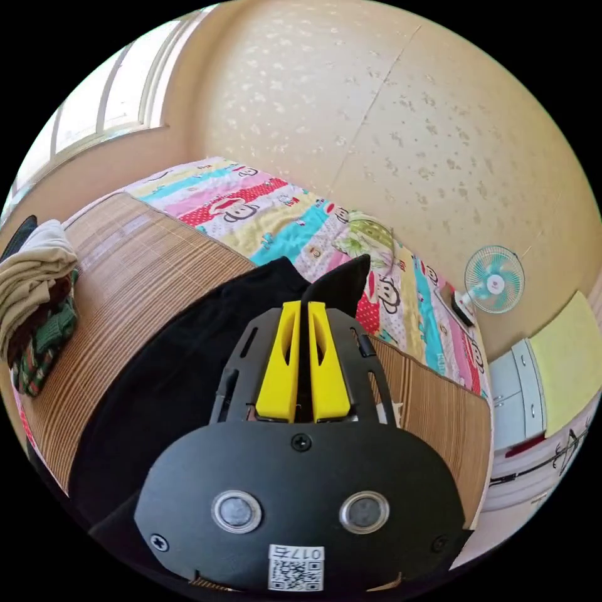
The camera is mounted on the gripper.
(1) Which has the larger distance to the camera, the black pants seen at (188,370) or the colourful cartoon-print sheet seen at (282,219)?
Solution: the colourful cartoon-print sheet
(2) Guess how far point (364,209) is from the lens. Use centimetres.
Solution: around 83 centimetres
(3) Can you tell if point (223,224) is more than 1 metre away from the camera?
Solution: no
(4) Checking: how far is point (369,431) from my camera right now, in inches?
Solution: around 2 inches
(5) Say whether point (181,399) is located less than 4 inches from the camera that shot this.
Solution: no
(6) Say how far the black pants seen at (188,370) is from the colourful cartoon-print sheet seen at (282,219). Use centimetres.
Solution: around 59 centimetres
